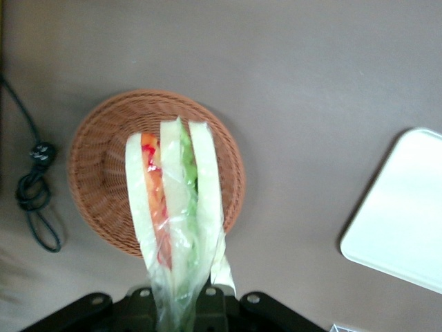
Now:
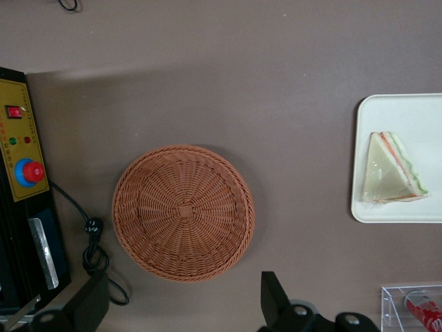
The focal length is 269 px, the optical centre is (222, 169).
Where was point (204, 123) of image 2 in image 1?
[222, 82]
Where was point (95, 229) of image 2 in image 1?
[44, 157]
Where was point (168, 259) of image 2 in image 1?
[121, 223]
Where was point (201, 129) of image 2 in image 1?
[215, 88]
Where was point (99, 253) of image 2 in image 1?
[40, 186]
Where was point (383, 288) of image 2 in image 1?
[334, 326]
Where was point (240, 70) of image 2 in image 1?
[291, 35]
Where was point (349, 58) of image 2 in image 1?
[419, 75]
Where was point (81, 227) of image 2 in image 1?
[27, 149]
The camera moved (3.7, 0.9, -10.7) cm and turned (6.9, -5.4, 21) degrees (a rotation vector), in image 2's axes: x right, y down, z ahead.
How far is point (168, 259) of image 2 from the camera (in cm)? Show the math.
In image 1: (121, 223)
Lens distortion: small
With the camera's turn undone = (121, 223) rotated by (-6.9, 5.4, -21) degrees = (177, 284)
Shift in y = 284 - 259 = 25 px
Pixels from centre = 284 - 169 = 115 px
Depth = (focal length · move down - pixels from centre · move ahead) / shift = (269 · 0.9 - 115 · (-10.7)) / 25 = (242.1 - (-1230.5)) / 25 = 1472.6 / 25 = 58.9 cm
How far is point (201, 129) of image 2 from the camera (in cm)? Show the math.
In image 1: (215, 88)
Lens distortion: small
With the camera's turn undone = (215, 88) rotated by (-6.9, 5.4, -21) degrees = (218, 125)
Shift in x = 218 - 201 = 17 px
Pixels from centre = 218 - 222 = -4 px
Depth = (focal length · move right - pixels from centre · move ahead) / shift = (269 · 3.7 - (-4) · (-10.7)) / 17 = (995.3 - 42.8) / 17 = 952.5 / 17 = 56.0 cm
